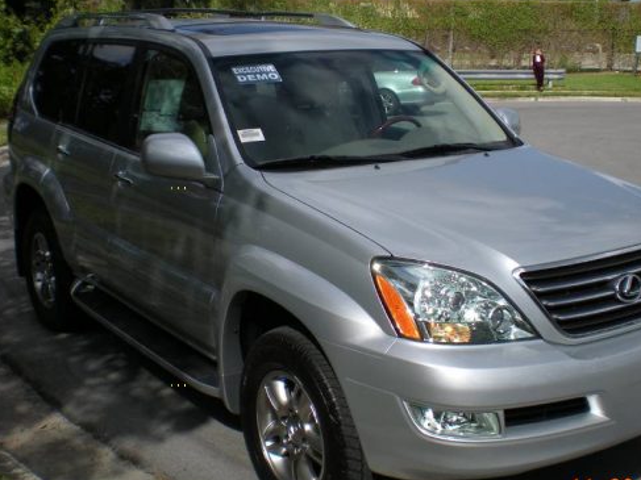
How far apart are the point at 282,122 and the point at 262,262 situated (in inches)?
37.1

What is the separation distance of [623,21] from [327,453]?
4574cm

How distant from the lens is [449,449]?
3.29 metres

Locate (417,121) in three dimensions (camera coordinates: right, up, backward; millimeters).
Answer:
(513, 624, -4936)

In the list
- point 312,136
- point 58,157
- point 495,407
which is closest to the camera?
point 495,407

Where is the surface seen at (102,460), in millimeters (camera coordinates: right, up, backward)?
(-1043, -1055, -4487)

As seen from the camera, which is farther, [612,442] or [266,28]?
[266,28]

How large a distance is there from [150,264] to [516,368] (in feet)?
7.45

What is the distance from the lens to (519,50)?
44940 mm

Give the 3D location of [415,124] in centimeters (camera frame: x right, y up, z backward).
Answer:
(50, 61, -491)

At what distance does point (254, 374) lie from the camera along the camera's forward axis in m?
3.93

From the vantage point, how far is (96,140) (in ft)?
18.2

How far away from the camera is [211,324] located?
4.36 meters

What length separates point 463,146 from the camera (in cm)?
486

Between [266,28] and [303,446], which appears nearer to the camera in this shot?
[303,446]

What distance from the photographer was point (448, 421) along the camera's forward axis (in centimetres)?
332

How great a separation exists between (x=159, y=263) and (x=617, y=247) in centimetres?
230

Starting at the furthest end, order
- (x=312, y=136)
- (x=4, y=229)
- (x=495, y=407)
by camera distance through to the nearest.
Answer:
(x=4, y=229) → (x=312, y=136) → (x=495, y=407)

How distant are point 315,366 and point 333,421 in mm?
218

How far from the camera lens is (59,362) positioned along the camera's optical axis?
5.87 metres

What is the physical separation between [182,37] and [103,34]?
1092 millimetres

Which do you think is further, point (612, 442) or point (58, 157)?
point (58, 157)

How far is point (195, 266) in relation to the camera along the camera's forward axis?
4455 millimetres
